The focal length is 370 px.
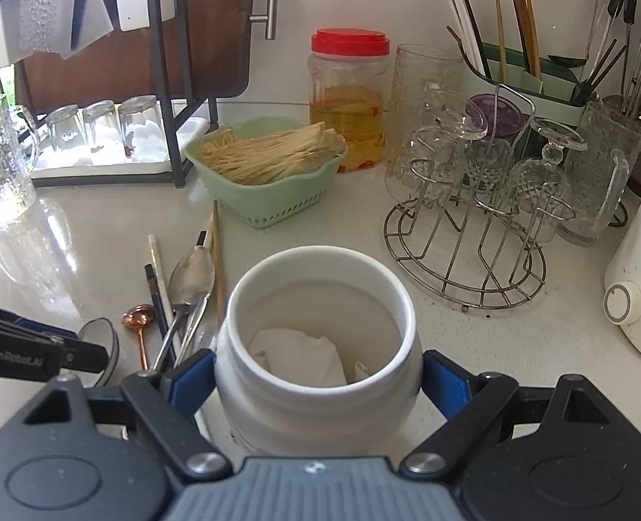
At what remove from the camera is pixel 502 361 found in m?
0.256

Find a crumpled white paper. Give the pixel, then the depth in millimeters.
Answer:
(296, 351), 140 millimeters

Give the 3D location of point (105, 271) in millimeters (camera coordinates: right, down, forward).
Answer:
(-203, 10, 309)

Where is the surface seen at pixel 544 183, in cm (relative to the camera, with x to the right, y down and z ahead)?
(21.2, -7.4, 30.2)

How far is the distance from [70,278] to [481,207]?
1.363ft

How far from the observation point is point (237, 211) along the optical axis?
0.345 m

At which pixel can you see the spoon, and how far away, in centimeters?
[102,330], 26.0 centimeters

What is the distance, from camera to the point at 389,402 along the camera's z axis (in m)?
0.105

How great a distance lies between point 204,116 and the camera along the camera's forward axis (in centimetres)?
51.5

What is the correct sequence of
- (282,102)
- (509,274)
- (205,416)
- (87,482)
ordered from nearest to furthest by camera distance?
1. (87,482)
2. (205,416)
3. (509,274)
4. (282,102)

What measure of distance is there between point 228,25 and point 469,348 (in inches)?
16.86

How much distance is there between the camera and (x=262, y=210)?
330mm

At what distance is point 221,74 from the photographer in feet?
1.320

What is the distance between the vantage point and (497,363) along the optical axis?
0.255 metres

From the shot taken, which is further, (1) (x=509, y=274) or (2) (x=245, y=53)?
(2) (x=245, y=53)

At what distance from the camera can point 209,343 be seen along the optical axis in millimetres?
259

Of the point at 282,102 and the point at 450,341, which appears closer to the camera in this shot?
the point at 450,341

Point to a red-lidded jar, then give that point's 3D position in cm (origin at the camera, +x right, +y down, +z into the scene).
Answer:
(348, 101), at (3.3, -18.4, 40.3)

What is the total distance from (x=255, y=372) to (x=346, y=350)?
0.061m

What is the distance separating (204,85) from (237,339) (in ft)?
1.329

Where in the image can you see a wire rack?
[462,267]

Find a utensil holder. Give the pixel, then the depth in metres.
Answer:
[512, 70], 0.369 metres
